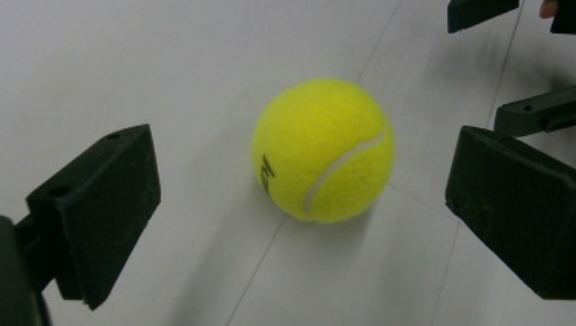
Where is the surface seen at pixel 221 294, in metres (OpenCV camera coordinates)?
(-0.032, 0.062, 0.155)

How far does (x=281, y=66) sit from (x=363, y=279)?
0.455 feet

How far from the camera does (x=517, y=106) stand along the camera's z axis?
0.165 meters

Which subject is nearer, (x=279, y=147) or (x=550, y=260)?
(x=550, y=260)

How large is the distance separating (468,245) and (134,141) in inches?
7.36

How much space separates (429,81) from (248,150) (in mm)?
143

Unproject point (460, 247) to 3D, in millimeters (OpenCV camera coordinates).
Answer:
(99, 48, 190)

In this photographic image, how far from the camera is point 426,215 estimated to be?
7.67 inches

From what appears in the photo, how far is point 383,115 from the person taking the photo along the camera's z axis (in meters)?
0.145

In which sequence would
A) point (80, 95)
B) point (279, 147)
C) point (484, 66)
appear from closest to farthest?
1. point (279, 147)
2. point (80, 95)
3. point (484, 66)

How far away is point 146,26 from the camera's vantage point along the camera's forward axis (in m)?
0.210

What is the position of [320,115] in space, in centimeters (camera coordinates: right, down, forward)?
(1.3, -1.8, 13.1)

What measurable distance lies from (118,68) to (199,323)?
0.490ft

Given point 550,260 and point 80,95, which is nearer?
point 550,260

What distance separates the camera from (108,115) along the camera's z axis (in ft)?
0.593

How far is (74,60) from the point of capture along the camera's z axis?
0.626 feet

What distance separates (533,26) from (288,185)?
0.956 ft

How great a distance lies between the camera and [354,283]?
0.558 feet

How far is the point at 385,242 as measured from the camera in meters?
0.182

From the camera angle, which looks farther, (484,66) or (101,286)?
(484,66)

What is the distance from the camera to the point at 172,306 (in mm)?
149

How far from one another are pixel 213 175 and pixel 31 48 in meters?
0.131

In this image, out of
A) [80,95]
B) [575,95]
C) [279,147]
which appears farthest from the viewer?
[80,95]
